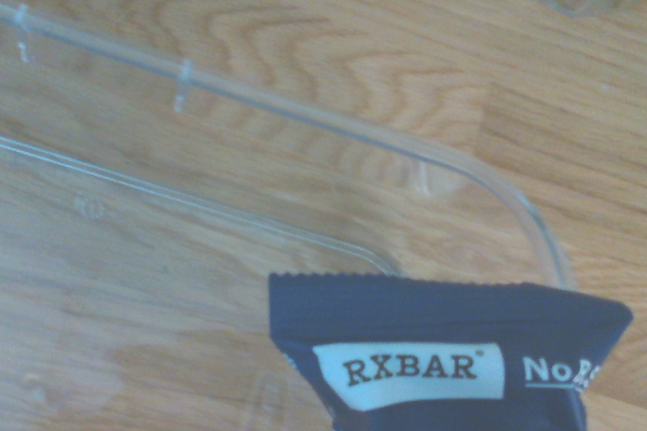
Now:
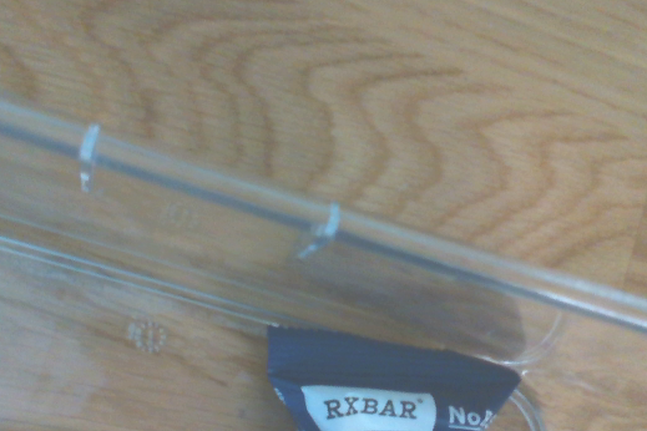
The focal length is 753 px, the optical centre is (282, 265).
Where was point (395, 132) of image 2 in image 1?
[278, 63]
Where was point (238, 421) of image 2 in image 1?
[159, 278]
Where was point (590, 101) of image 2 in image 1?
[432, 43]
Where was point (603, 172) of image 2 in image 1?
[445, 96]
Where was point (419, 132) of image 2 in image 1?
[297, 64]
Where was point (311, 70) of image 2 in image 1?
[211, 17]
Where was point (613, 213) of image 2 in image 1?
[454, 127]
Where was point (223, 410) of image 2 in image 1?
[147, 269]
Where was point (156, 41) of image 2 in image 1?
out of view
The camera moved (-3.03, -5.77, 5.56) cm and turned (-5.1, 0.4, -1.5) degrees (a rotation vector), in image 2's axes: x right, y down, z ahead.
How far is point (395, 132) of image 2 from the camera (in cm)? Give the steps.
In image 1: (278, 63)
Lens distortion: small
Corrected for the turn = (278, 63) rotated by (5.1, -0.4, 1.5) degrees = (279, -11)
Shift in y = -11 - 132 = -143 px
Pixels from centre = -11 - 265 = -276 px
Depth = (focal length * move down - pixels from centre * move ahead) / shift = (753 * (-5.77) - (-276) * 5.56) / (-143) = (-4344.81 - (-1534.56)) / (-143) = -2810.25 / (-143) = 19.7 cm
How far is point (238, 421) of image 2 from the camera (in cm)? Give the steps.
In image 1: (159, 278)
Lens distortion: small
Corrected for the turn = (159, 278) rotated by (5.1, -0.4, 1.5) degrees = (154, 208)
Shift in y = 208 - 421 = -213 px
Pixels from centre = 208 - 265 = -57 px
Depth = (focal length * move down - pixels from centre * move ahead) / shift = (753 * (-5.77) - (-57) * 5.56) / (-213) = (-4344.81 - (-316.92)) / (-213) = -4027.89 / (-213) = 18.9 cm
